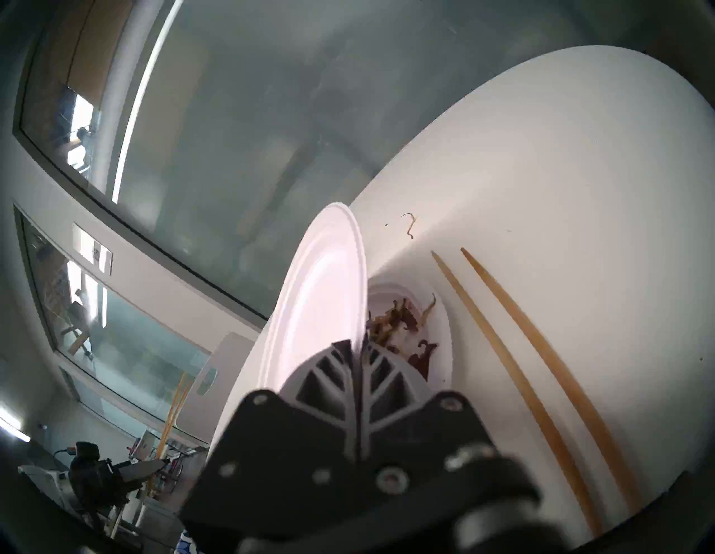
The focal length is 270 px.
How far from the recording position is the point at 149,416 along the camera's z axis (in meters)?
3.229

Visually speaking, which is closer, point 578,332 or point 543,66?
point 578,332

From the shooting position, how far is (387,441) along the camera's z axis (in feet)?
0.203

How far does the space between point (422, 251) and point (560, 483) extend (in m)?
0.227

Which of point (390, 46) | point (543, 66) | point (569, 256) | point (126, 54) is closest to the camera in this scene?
point (569, 256)

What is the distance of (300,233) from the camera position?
1058 millimetres

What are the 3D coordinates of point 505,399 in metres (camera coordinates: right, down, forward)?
(0.073, 0.062, 0.121)

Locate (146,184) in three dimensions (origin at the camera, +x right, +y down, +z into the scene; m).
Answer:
(-0.854, -0.354, 1.007)

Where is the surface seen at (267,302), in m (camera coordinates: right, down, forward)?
(-0.428, 0.160, 1.327)

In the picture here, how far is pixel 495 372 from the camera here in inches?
5.33

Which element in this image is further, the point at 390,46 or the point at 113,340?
the point at 113,340

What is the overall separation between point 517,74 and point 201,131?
930 mm

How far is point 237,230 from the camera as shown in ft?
3.560

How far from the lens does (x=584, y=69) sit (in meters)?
0.211

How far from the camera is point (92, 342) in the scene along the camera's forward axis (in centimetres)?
218.9

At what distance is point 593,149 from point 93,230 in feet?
5.663

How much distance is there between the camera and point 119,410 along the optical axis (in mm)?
3402

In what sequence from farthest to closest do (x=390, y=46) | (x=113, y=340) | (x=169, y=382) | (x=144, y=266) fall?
(x=169, y=382), (x=113, y=340), (x=144, y=266), (x=390, y=46)

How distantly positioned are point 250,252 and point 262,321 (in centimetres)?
40.6

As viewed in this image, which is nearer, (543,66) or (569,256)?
(569,256)

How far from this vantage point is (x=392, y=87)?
2.324ft

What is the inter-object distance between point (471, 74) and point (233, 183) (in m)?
0.838

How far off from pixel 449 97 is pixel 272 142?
0.552 metres
